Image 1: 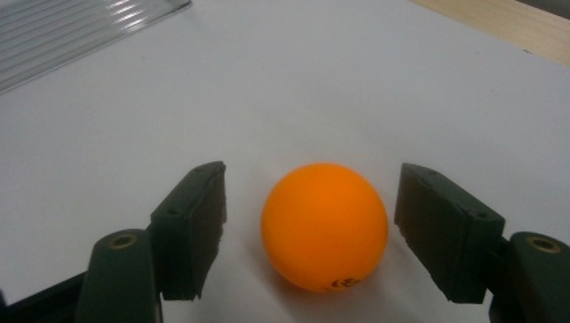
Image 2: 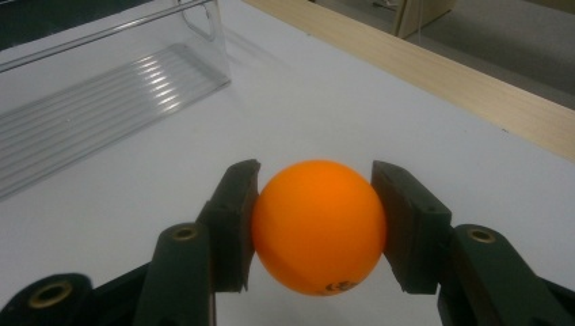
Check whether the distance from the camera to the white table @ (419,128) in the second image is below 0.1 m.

No

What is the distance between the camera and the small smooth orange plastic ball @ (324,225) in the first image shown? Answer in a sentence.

I'd say 0.081 m.

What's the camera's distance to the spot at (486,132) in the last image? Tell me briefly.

Approximately 0.216 m.

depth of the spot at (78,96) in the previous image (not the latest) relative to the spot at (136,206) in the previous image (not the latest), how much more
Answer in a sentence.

It's 0.036 m deeper.

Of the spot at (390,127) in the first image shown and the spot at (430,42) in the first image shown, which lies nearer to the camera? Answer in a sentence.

I'd say the spot at (390,127) in the first image shown.

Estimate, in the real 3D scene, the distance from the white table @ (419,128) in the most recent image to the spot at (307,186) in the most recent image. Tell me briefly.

Around 0.181 m.

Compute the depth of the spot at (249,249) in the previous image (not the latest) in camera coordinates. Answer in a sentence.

Its depth is about 0.114 m.

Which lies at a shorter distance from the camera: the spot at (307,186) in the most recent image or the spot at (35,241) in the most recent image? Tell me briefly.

Closer: the spot at (307,186) in the most recent image

